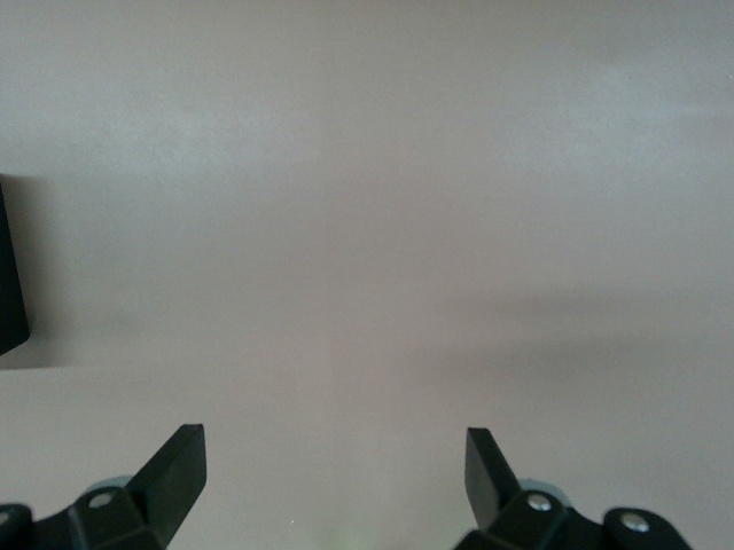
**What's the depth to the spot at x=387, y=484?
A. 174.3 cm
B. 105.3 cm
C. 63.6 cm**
C

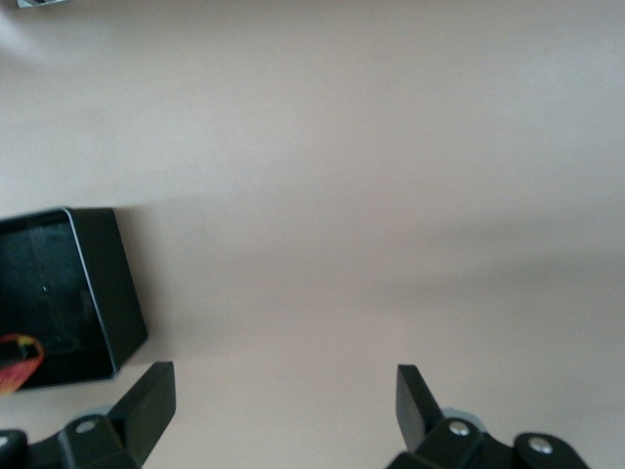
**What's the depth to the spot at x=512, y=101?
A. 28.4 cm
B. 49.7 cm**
B

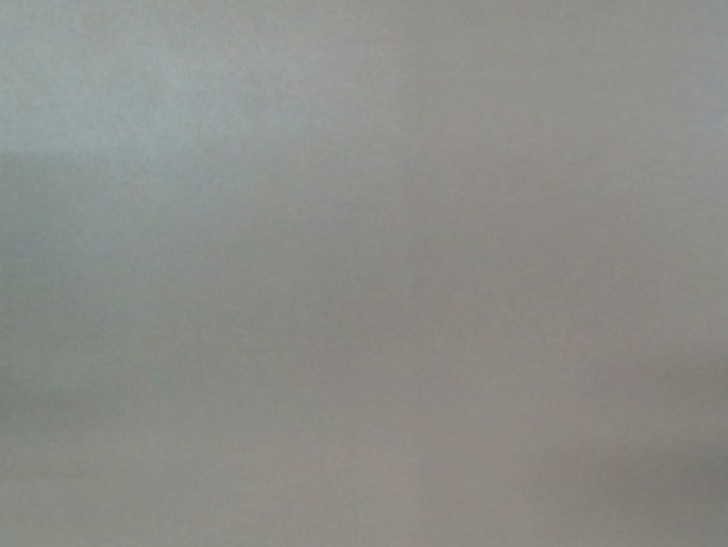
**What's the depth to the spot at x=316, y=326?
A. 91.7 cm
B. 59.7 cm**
B

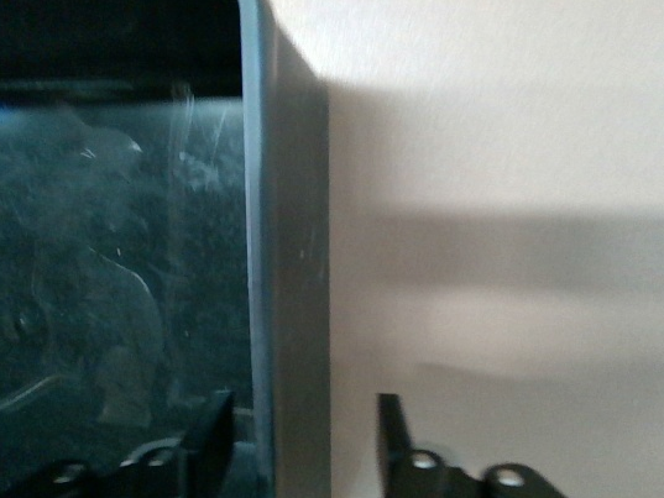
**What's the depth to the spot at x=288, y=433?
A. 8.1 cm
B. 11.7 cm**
B

